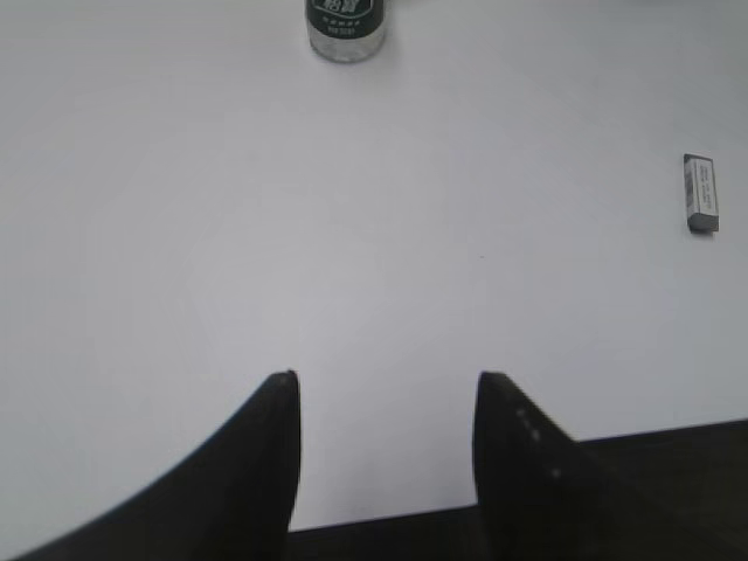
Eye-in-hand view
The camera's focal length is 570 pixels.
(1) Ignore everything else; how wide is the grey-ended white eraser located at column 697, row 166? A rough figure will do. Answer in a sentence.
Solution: The physical width of the grey-ended white eraser located at column 697, row 166 comes out to 0.02 m.
